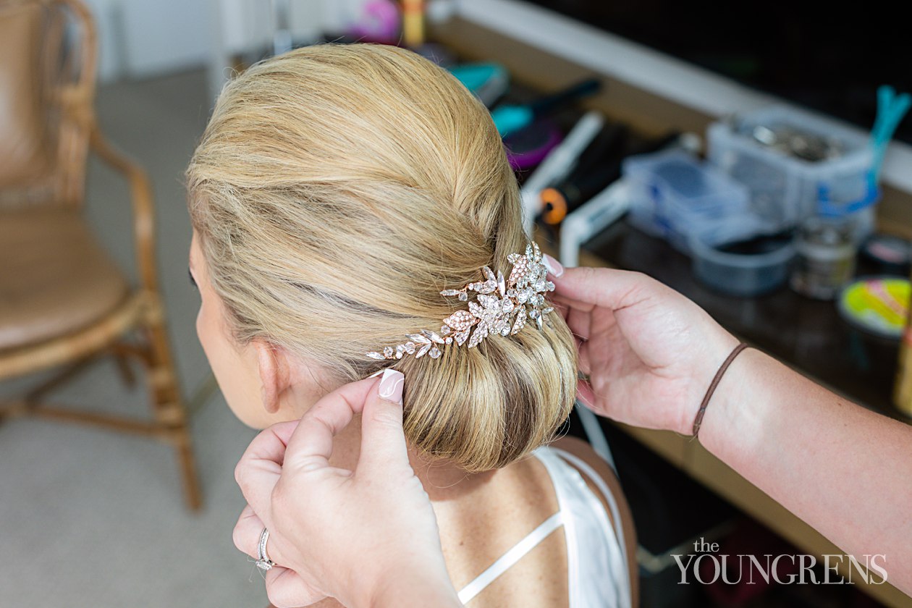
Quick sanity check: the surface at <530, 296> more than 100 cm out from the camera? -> No
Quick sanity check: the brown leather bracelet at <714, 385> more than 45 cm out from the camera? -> Yes
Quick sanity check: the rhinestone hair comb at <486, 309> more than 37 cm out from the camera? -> Yes
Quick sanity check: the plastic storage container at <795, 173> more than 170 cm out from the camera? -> No
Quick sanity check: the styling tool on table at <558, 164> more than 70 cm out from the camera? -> Yes
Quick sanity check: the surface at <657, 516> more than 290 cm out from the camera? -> No
